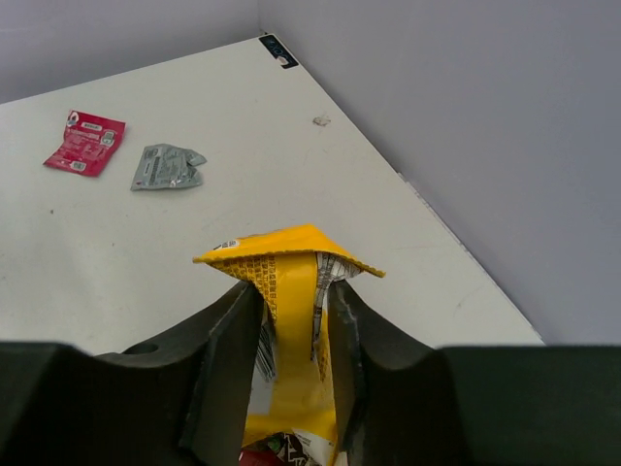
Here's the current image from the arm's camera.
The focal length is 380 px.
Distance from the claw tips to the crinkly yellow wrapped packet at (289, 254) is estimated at 0.027 meters.
